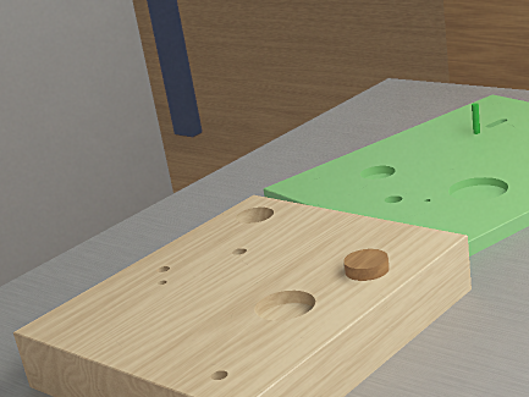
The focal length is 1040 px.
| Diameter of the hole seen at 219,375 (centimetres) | 0.7 |
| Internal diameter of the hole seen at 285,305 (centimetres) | 2.9 |
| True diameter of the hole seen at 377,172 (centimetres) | 2.3 |
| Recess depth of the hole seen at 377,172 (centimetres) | 0.6 |
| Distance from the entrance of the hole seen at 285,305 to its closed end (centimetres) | 0.7 |
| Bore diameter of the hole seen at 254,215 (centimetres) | 2.2 |
